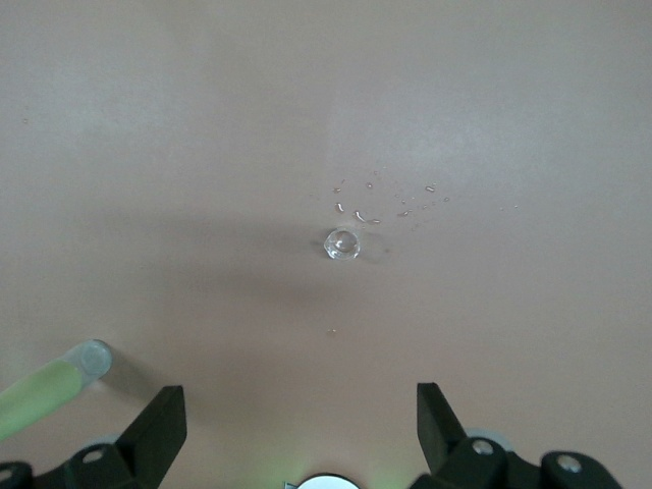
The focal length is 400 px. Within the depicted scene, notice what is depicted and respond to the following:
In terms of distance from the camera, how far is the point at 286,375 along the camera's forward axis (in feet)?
2.308

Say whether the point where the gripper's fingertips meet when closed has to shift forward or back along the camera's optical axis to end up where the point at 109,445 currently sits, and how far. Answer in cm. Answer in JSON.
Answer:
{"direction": "back", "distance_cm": 5.6}

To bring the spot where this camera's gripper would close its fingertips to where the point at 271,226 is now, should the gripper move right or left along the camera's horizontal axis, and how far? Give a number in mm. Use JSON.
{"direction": "left", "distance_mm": 84}

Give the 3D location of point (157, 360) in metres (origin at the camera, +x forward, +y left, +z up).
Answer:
(0.725, 0.316, -0.211)

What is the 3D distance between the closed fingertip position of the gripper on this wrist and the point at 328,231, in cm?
49.4

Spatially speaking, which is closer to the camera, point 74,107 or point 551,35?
point 551,35

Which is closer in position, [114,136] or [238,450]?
[114,136]

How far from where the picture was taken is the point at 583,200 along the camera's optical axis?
602 millimetres

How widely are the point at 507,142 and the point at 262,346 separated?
0.526 meters

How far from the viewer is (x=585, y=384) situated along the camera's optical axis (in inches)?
25.62

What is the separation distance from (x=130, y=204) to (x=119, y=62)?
23.2 cm

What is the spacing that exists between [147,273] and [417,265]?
471 millimetres

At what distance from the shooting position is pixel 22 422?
1.821 feet

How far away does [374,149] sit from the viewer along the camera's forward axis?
24.47 inches

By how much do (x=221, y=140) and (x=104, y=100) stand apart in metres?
0.213

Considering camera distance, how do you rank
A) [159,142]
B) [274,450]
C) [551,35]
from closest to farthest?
[551,35]
[159,142]
[274,450]

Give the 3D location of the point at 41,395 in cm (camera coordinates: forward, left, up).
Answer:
(58.5, 43.0, -22.4)

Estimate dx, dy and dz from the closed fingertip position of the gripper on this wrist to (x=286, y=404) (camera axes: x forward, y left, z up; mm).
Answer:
(550, 64, -228)

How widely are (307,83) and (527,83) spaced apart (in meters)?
0.331

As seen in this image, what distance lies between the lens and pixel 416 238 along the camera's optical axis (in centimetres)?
63.9

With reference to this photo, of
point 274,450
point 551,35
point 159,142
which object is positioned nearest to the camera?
point 551,35

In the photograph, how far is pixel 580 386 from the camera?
652mm

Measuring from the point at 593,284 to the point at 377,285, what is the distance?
342 mm

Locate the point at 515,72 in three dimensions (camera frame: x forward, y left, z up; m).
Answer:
(0.582, -0.280, 0.258)

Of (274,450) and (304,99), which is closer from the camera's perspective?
(304,99)

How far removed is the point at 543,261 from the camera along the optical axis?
0.624m

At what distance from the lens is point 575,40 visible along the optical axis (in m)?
0.566
